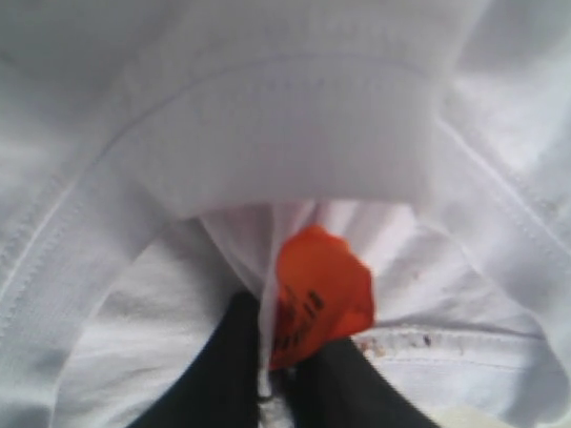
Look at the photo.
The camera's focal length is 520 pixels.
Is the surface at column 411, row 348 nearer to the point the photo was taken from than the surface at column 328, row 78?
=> nope
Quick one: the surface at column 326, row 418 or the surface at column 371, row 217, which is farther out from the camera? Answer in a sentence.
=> The farther one is the surface at column 371, row 217.
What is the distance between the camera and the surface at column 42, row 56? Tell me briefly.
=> 85 mm, roughly.
